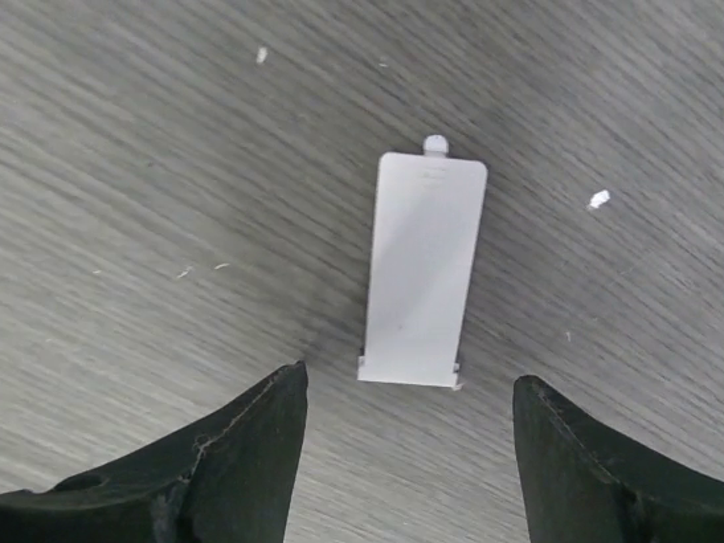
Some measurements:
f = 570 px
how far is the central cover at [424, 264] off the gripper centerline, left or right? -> 0.4 centimetres right
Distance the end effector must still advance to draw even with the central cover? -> 1.6 centimetres
